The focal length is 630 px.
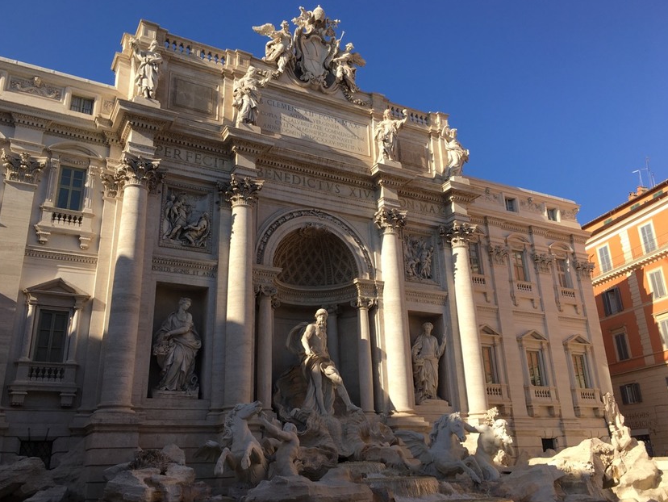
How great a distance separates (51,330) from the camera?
54.6 ft

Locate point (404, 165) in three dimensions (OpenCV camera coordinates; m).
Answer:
(2.65, -3.23, 23.70)

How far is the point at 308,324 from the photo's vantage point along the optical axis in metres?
19.9

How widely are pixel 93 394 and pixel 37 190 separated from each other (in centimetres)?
583

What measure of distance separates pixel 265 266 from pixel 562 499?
10.2 metres

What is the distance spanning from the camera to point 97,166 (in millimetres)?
18420

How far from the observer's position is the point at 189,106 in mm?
19857

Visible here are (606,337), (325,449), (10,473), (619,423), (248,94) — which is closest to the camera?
(10,473)

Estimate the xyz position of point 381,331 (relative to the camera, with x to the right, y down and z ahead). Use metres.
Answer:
(1.55, 2.64, 20.77)

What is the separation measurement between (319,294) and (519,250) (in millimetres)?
9782

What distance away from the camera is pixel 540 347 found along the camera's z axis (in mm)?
25347

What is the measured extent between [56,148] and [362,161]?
10.1 metres

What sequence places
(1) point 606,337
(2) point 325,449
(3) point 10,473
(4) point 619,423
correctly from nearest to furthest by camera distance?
(3) point 10,473, (2) point 325,449, (4) point 619,423, (1) point 606,337

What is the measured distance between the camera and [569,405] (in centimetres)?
2480

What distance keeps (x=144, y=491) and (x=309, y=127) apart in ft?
45.2

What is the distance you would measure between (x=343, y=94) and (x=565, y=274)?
12.7 m

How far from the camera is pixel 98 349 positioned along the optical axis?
16734mm

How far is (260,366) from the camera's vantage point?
18.4 m

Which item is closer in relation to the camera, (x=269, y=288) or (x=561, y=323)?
(x=269, y=288)

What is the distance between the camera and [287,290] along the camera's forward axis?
21.5m

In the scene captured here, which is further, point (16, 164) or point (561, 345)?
point (561, 345)

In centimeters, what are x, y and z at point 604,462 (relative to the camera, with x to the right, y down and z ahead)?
(787, 613, 1842)

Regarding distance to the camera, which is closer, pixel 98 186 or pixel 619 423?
pixel 98 186
